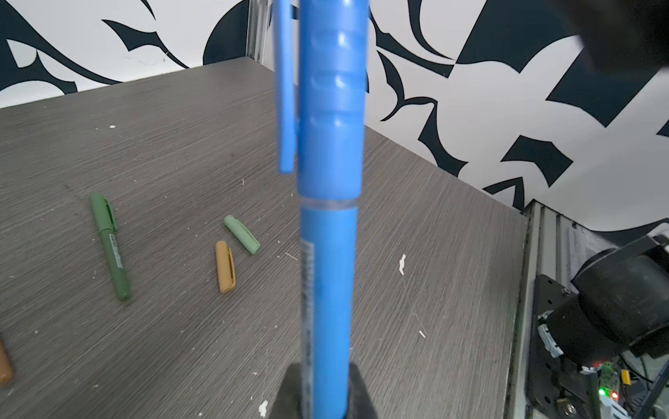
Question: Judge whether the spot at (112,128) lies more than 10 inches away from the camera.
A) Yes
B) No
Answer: A

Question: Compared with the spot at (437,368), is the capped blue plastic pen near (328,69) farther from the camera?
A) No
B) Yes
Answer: A

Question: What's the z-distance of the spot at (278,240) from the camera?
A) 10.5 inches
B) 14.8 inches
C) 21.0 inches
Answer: B

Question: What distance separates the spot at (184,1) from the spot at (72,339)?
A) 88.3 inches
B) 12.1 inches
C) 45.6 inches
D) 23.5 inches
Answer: D

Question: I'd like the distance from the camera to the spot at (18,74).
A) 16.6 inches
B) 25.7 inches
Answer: A

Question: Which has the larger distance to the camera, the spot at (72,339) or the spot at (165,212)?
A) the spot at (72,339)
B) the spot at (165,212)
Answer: B

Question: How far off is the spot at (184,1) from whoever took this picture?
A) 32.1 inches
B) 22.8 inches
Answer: B

